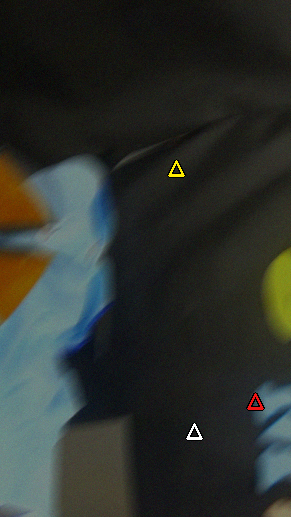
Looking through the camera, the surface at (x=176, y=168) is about 843 mm away.
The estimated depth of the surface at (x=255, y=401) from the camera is 609 mm.
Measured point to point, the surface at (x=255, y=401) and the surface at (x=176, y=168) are 835 mm apart.
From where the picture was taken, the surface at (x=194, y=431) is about 667 mm away.
